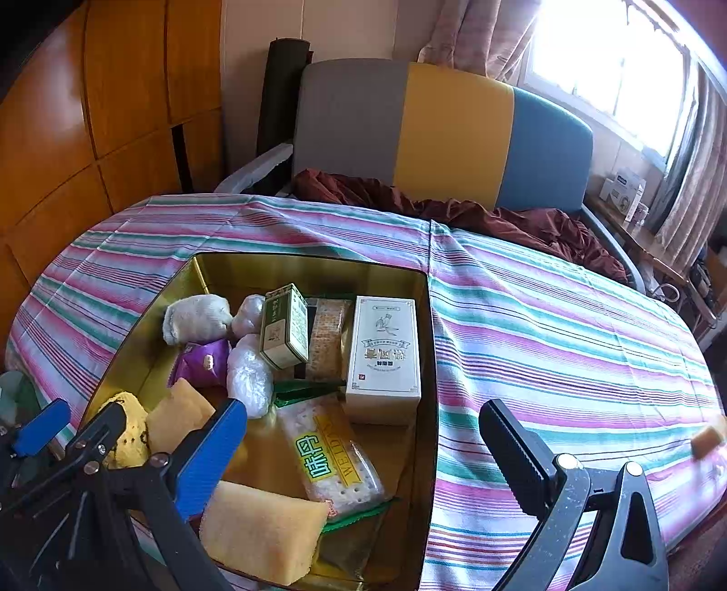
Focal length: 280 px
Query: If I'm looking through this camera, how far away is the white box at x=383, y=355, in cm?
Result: approx. 20.1 centimetres
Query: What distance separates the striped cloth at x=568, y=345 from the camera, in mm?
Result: approx. 295 millimetres
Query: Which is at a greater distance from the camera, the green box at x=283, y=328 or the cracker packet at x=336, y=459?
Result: the green box
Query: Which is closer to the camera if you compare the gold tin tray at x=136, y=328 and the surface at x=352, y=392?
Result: the surface at x=352, y=392
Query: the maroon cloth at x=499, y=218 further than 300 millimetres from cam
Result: yes
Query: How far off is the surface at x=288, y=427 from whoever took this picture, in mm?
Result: approx. 187 millimetres
